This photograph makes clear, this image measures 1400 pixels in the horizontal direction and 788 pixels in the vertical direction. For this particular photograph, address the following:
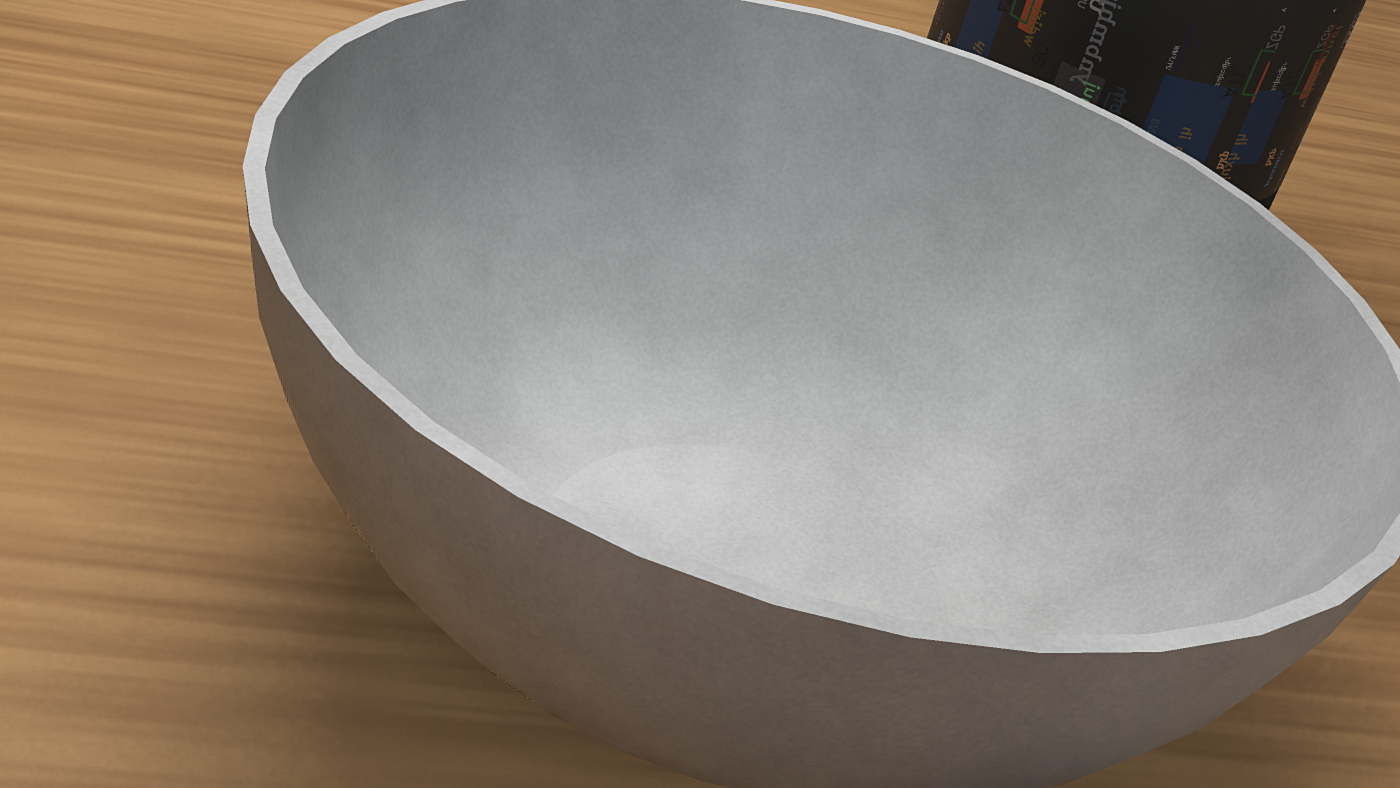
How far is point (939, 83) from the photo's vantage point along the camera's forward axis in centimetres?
35.5

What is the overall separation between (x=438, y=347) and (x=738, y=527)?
0.061 meters

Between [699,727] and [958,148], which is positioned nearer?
[699,727]

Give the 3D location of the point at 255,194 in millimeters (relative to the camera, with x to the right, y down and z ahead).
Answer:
(-60, -27, 250)

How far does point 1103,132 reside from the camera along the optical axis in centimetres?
34.5

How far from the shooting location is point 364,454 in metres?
0.228

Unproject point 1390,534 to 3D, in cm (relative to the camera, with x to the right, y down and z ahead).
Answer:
(9.2, 1.9, 24.7)

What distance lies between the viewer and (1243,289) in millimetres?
326

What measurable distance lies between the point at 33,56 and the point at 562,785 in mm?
235

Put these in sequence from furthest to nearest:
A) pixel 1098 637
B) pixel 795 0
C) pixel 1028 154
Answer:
pixel 795 0, pixel 1028 154, pixel 1098 637

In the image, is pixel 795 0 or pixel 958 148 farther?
pixel 795 0

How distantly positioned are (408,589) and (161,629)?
0.052 m

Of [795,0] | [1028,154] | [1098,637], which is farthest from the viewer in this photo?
[795,0]

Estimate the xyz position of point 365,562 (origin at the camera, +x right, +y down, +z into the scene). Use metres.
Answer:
(-0.055, 0.028, 0.303)

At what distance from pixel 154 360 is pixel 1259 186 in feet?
0.772

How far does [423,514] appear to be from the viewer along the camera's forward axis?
22.4 cm

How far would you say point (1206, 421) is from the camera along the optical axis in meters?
0.324

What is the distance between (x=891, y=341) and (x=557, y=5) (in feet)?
0.298

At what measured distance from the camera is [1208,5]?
0.370 m

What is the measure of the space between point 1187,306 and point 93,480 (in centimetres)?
19.3

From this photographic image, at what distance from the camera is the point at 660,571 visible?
0.207 metres

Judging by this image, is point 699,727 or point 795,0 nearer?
point 699,727

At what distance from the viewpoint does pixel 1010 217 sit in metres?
0.356
